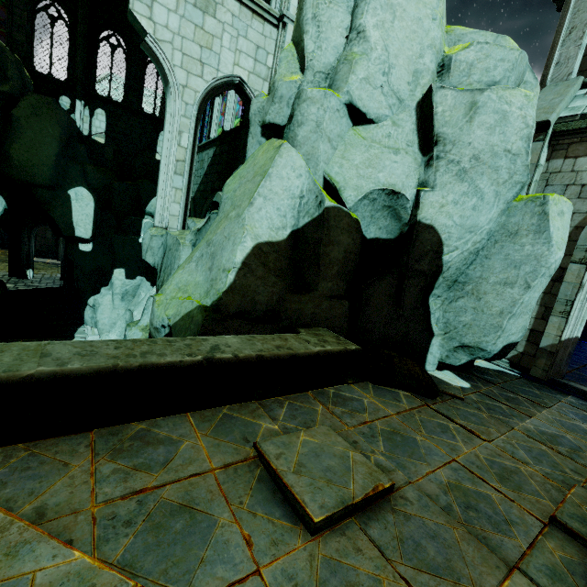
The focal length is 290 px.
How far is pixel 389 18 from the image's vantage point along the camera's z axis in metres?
5.55

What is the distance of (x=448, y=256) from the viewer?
5.73 metres

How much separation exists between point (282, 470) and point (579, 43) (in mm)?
11873

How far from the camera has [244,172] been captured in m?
5.98

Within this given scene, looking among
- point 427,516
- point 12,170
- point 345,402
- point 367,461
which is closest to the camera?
point 427,516

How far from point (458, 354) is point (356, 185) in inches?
163

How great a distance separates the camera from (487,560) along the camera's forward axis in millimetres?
2400

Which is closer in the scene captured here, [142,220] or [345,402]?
[345,402]

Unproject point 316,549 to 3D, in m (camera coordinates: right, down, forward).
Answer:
(0.18, 1.96, 2.24)

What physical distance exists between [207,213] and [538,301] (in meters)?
13.4

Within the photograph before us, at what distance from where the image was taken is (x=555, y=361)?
7.15 metres

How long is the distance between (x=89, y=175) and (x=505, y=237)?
22.0 m

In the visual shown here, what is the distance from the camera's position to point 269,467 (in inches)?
113

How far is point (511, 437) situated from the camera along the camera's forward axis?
174 inches

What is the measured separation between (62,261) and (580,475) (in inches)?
1184

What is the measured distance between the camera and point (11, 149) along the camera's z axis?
52.7 ft

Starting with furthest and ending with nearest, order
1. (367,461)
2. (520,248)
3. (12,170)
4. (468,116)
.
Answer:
1. (12,170)
2. (520,248)
3. (468,116)
4. (367,461)

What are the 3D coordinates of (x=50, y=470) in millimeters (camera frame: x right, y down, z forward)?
(-2023, 1480, 2447)

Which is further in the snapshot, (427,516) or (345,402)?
(345,402)

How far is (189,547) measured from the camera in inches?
82.0

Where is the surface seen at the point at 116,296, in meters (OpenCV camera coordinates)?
(-11.99, 0.22, 19.94)

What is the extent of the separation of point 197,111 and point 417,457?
10335 millimetres

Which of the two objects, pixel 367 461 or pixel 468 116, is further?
pixel 468 116
